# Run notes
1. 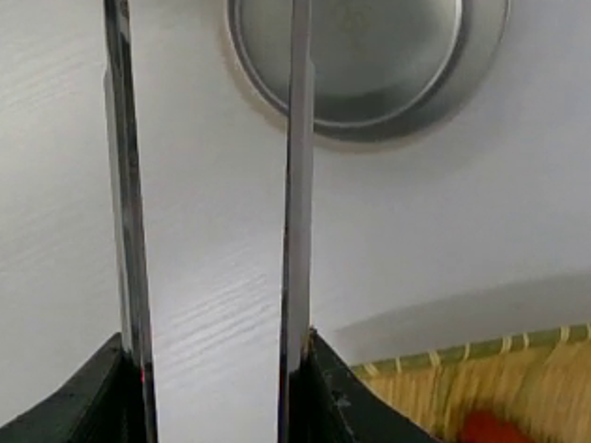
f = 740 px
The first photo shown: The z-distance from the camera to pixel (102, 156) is 335 millimeters.
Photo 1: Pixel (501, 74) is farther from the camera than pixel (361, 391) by 235 millimeters.
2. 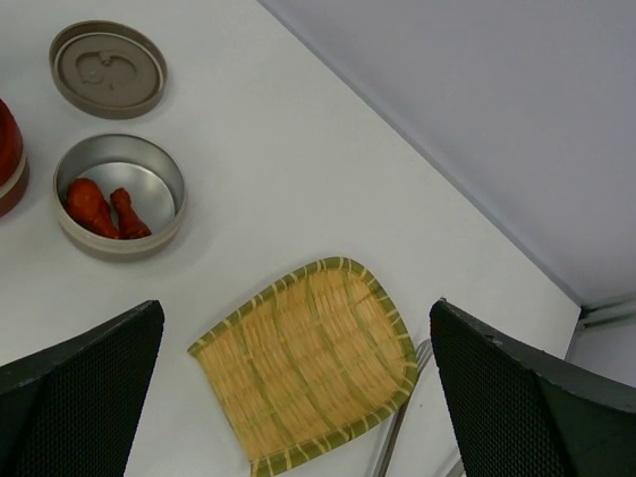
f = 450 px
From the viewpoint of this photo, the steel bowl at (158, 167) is 435 millimeters away.
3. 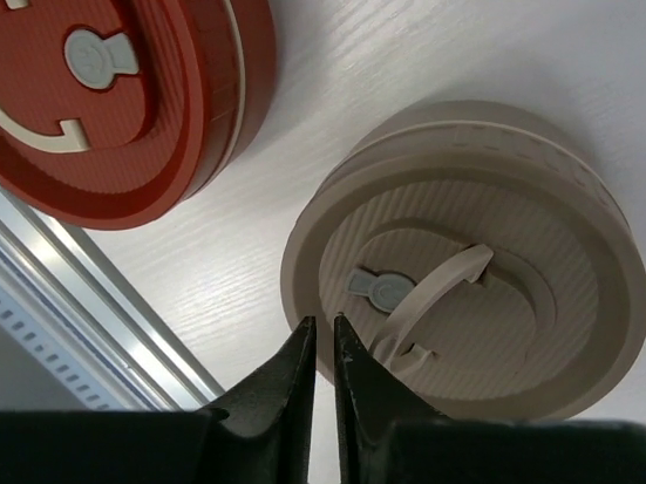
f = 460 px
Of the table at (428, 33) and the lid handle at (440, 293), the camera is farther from the table.
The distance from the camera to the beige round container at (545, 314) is 141 millimeters.
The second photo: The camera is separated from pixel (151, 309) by 135 millimeters.
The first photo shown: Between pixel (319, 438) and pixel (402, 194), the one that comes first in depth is pixel (319, 438).
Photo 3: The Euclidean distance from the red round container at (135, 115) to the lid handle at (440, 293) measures 106 millimeters.
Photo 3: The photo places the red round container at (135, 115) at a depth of 144 millimeters.
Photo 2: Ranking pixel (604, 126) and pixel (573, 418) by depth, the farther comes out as pixel (604, 126).
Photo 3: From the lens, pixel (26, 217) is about 277 millimeters away.
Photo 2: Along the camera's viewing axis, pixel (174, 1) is 556 millimeters out.
